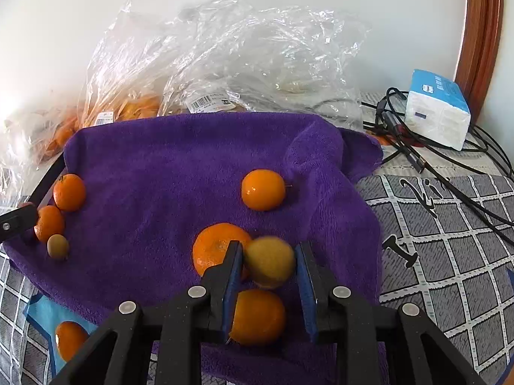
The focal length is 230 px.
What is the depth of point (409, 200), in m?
0.17
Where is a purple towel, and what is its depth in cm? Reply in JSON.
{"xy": [175, 167], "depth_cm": 21.8}
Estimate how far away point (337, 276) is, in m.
0.11
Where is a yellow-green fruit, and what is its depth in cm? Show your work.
Position in the image: (270, 263)
Edge pixels: (261, 237), (281, 284)
Span in the image = √((281 - 261)² + (284 - 237)²) = 51 px
True span ≈ 2.5 cm
Depth = focal length · true span / span in the image = 230 · 2.5 / 51 = 11.3 cm
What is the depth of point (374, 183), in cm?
18.7
